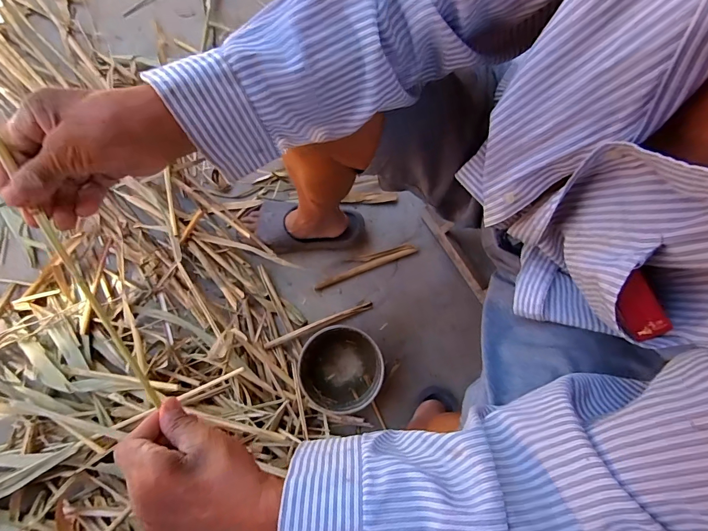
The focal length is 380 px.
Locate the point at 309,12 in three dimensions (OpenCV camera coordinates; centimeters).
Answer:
(-3.3, -19.0, 28.6)

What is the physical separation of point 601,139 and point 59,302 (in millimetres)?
930

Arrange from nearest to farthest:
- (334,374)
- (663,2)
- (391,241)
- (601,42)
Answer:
1. (663,2)
2. (601,42)
3. (334,374)
4. (391,241)

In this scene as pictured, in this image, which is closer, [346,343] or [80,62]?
[346,343]

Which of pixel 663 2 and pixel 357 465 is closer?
pixel 663 2

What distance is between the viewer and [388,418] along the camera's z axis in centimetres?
75.8

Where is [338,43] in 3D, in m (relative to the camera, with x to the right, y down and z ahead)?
(-0.012, -0.174, 0.298)

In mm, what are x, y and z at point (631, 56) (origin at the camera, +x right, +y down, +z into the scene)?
(150, -113, 205)

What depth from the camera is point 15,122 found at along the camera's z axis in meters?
0.28

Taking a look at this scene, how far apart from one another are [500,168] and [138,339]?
27.88 inches

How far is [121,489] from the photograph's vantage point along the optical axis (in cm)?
67.5

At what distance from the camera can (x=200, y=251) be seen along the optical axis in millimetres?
783

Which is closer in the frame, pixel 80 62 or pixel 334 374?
pixel 334 374

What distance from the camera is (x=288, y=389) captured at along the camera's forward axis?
77.2 cm

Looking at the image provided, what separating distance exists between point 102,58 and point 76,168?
2.923 feet

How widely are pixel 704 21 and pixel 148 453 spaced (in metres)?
0.41

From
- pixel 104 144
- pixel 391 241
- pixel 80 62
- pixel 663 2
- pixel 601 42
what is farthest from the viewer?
pixel 80 62

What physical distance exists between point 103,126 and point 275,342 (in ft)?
1.87

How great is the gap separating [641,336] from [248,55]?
1.148 feet

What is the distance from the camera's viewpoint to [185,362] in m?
0.73

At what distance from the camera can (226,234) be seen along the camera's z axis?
0.83m

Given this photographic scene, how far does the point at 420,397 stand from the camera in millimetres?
779

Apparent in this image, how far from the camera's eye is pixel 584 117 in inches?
9.71
